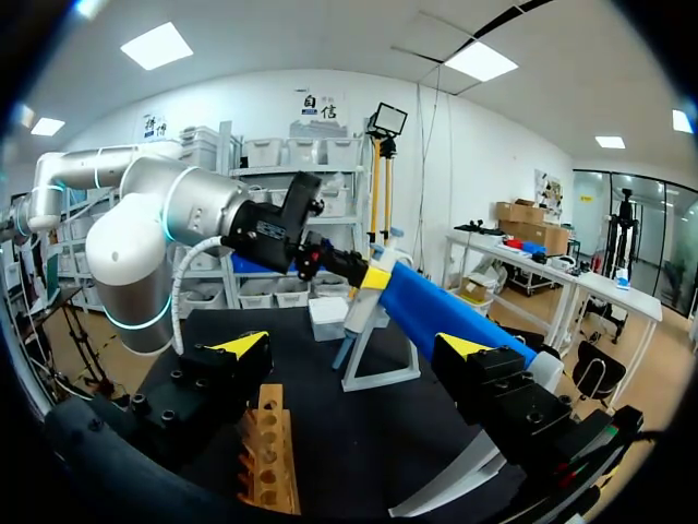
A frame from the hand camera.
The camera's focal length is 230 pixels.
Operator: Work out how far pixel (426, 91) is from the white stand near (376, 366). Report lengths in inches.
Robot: 119.3 in
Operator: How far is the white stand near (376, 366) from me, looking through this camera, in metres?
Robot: 0.475 m
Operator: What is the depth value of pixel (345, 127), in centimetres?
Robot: 215.5 cm
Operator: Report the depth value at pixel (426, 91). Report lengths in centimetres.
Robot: 224.0 cm
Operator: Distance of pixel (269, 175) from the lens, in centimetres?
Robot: 200.9 cm
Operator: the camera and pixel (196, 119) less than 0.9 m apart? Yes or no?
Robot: no
